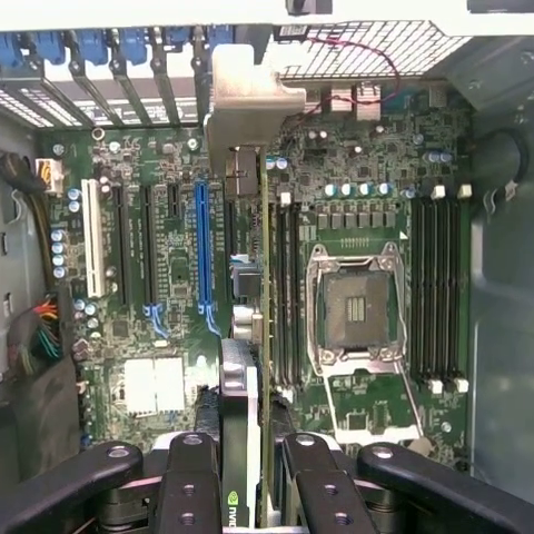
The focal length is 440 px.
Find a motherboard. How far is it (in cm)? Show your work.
Location: (161, 255)
Edges: (55, 274), (467, 276)
Size in pixels = √((467 − 55)² + (276 − 274)²) = 412 px
Physical size ≈ 31.5 cm
Depth = focal length × physical size / size in pixels = 440 × 31.5 / 412 = 33.6 cm
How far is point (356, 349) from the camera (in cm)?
34.1
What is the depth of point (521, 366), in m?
0.289
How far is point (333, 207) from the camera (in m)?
0.332
